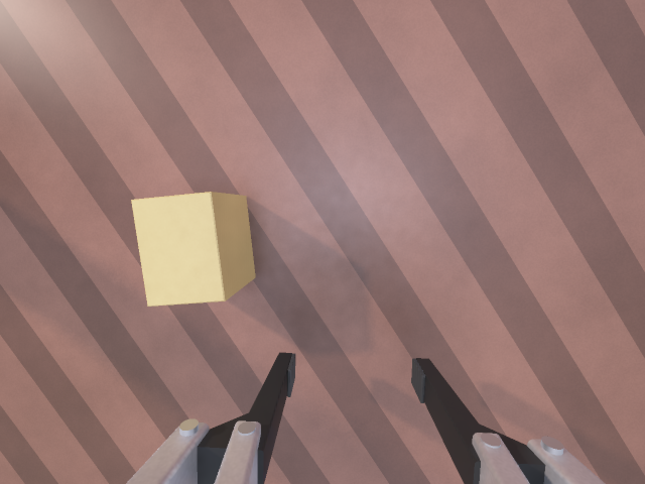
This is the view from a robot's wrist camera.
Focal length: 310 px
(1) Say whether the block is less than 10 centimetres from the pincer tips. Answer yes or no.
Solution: yes
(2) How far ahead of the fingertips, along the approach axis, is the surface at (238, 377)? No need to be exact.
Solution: Roughly 3 centimetres.
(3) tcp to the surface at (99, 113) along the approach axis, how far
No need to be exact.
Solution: Approx. 3 centimetres.
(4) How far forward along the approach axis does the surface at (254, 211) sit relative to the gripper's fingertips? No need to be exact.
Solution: That'd be 3 centimetres.
